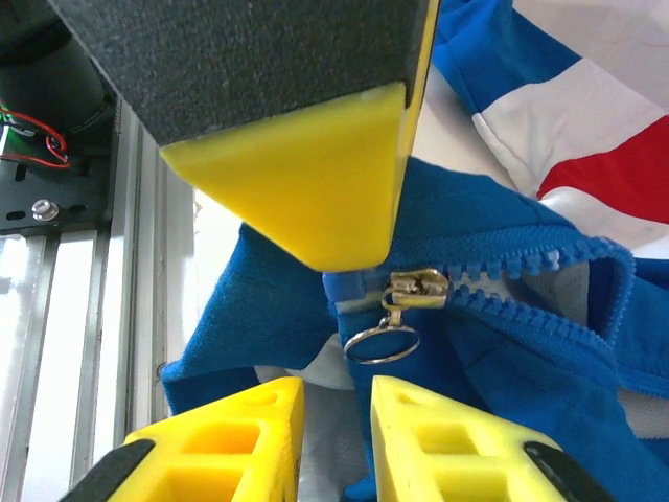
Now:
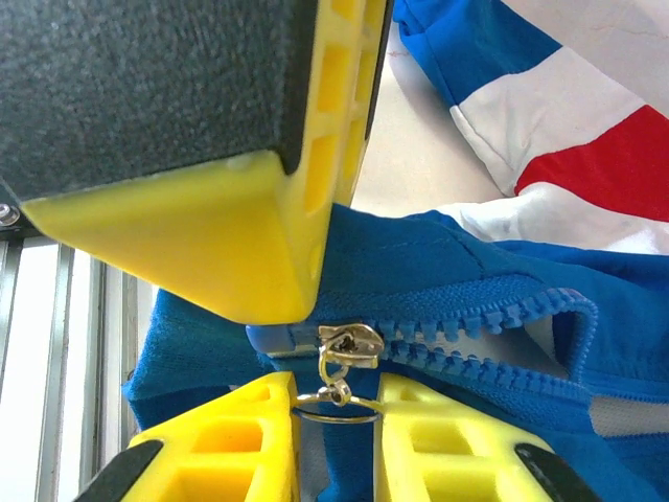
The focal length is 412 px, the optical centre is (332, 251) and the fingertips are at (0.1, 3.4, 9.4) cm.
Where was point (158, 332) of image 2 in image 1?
[223, 297]
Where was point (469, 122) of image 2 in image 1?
[492, 129]
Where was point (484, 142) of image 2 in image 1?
[506, 149]
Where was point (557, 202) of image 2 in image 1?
[581, 206]
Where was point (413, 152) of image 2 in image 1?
[438, 157]
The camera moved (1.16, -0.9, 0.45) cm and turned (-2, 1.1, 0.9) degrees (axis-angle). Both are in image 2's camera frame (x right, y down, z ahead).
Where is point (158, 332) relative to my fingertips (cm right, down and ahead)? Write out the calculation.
In image 1: (223, 297)
Lens distortion: small
Without the rotation = (223, 297) rotated by (2, -1.1, -0.9) degrees = (216, 284)
Shift in x = 216 − 158 = 58 px
Pixels from centre = 216 − 332 = -116 px
Depth = (focal length × move right − pixels from centre × move ahead) / shift = (412 × 1.16 − (-116) × 0.45) / 58 = (477.92 − (-52.2)) / 58 = 530.12 / 58 = 9.1 cm
Right of the camera = (x − centre x) × depth / focal length = (158 − 332) × 9.1 / 412 = -3.8 cm
Down from the camera = (y − centre y) × depth / focal length = (332 − 251) × 9.1 / 412 = 1.8 cm
Offset = (right, down, depth) − fingertips = (-3.8, 1.8, 9.1) − (0.1, 3.4, 9.4) = (-3.9, -1.6, -0.3) cm
Between the fingers? maybe
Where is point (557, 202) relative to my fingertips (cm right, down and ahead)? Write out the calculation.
In image 1: (581, 206)
Lens distortion: small
Without the rotation = (581, 206) rotated by (2, -1.1, -0.9) degrees = (571, 188)
Shift in x = 571 − 557 = 14 px
Pixels from centre = 571 − 332 = 239 px
Depth = (focal length × move right − pixels from centre × move ahead) / shift = (412 × 1.16 − 239 × 0.45) / 14 = (477.92 − 107.55) / 14 = 370.37 / 14 = 26.5 cm
Right of the camera ≈ 14.7 cm
Down from the camera ≈ -3.1 cm
Offset = (right, down, depth) − fingertips = (14.7, -3.1, 26.5) − (0.1, 3.4, 9.4) = (14.6, -6.5, 17.1) cm
Between the fingers? no
